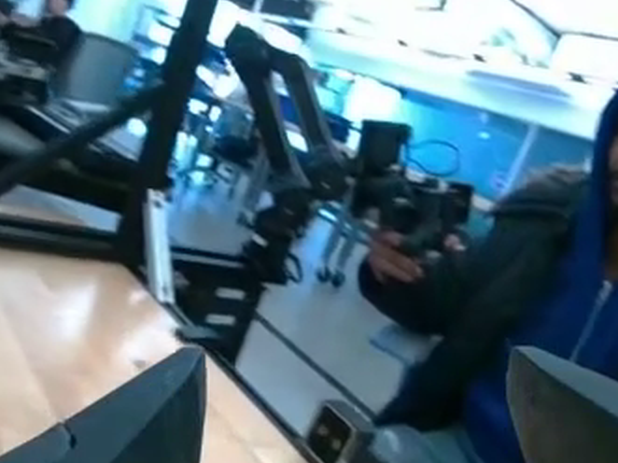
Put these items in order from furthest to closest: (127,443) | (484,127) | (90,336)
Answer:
1. (484,127)
2. (90,336)
3. (127,443)

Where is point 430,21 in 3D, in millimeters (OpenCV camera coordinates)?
(802, -1387, 4083)

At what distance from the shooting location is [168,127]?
767 mm

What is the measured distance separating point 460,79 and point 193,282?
3.578m

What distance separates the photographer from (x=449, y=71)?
160.99 inches

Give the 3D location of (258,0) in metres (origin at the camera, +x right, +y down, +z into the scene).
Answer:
(-0.347, -1.571, 4.203)

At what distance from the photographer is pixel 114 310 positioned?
634 millimetres

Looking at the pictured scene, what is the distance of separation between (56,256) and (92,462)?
2.346 feet

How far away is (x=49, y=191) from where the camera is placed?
94.1 centimetres

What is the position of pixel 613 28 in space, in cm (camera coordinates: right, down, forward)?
(182.1, -120.9, 368.7)

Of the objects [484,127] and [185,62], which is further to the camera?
[484,127]

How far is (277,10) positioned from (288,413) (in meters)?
4.036

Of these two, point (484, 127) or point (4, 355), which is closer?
point (4, 355)

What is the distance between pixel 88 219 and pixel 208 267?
193 mm

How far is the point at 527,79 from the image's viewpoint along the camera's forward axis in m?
3.978

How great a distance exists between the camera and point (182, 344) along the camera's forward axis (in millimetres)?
620

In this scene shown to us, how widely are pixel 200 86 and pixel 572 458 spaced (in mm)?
746

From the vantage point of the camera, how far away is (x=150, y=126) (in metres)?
0.763

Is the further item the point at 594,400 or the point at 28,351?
the point at 28,351

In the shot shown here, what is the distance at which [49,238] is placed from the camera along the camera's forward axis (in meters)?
0.741

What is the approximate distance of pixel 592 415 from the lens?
0.080 m

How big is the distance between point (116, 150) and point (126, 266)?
0.219 meters

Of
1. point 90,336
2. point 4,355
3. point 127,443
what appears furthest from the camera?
point 90,336
